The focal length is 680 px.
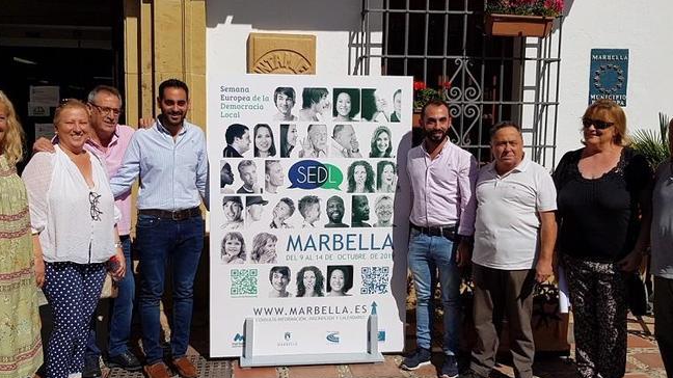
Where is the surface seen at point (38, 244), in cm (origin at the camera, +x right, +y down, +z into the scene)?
(-160, 30, 362)

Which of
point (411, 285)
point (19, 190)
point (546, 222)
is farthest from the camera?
point (411, 285)

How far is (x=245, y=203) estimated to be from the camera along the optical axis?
447 centimetres

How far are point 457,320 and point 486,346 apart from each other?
0.28 metres

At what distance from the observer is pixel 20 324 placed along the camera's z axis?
136 inches

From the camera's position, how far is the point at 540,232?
4.10m

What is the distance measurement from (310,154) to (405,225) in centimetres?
84

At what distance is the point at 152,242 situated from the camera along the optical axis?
422cm

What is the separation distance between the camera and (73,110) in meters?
3.72

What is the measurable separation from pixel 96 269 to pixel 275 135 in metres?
1.41

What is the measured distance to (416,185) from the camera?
448 cm

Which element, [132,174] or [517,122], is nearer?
[132,174]

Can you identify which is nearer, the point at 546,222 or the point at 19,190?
the point at 19,190

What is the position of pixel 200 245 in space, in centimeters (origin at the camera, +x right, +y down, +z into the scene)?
(-88, 37, 438)

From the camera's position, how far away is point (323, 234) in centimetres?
459

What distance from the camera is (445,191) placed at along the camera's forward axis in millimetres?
4402

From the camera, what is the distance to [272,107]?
447 cm

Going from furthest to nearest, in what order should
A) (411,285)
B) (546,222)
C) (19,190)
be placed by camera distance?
(411,285) > (546,222) > (19,190)

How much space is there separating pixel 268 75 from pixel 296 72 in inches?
53.0

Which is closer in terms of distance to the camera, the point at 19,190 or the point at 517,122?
the point at 19,190

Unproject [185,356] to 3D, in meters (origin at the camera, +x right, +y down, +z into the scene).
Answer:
(-1.01, 1.12, 4.47)

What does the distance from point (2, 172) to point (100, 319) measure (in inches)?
95.3

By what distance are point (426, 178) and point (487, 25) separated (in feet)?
6.43
